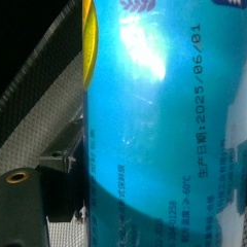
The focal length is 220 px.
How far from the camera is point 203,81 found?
52 millimetres

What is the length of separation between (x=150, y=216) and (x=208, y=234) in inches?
0.68

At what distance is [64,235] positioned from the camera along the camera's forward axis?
252mm

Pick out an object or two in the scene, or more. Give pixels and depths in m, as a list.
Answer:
- blue can (171, 117): 0.053 m

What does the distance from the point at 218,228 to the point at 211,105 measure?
0.034 meters

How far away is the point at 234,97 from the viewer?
5.5cm

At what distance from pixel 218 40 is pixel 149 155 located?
32 mm

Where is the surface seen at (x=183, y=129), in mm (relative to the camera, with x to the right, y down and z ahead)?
(15, 1, 54)

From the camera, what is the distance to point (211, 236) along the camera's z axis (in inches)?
2.35

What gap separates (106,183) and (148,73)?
0.031 meters

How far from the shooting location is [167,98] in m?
0.053

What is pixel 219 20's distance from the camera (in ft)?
0.165

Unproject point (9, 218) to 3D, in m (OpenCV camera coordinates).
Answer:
(-0.024, 0.021, 0.050)

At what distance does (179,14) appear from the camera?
0.050 m

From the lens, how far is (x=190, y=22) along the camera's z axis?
50 millimetres
